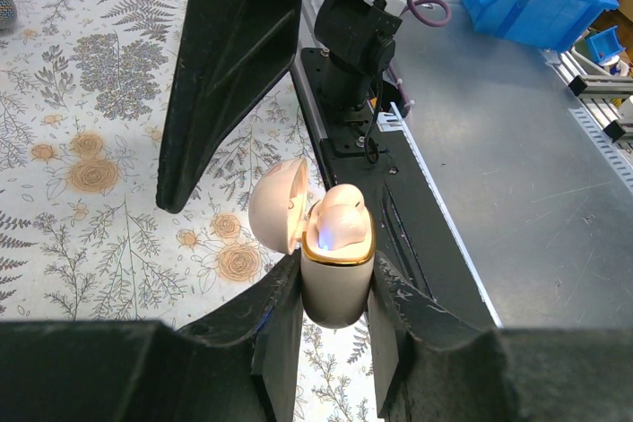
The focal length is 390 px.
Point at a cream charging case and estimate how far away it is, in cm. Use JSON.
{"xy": [337, 270], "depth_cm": 10.9}
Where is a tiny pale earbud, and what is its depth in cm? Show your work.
Location: (340, 220)
Endpoints: (318, 231), (364, 221)
Apparent size = sqrt((364 - 318)^2 + (231 - 221)^2) = 47 px
True size: about 1.4 cm
Depth = focal length * true size / apparent size = 390 * 1.4 / 47 = 11.6 cm
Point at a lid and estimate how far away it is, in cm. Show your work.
Location: (279, 193)
Endpoints: (249, 202), (304, 207)
Apparent size = sqrt((304 - 249)^2 + (207 - 202)^2) = 55 px
True size: about 1.7 cm
Depth = focal length * true size / apparent size = 390 * 1.7 / 55 = 12.1 cm
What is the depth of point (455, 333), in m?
0.072
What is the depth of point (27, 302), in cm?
30.9
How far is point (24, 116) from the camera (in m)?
0.399
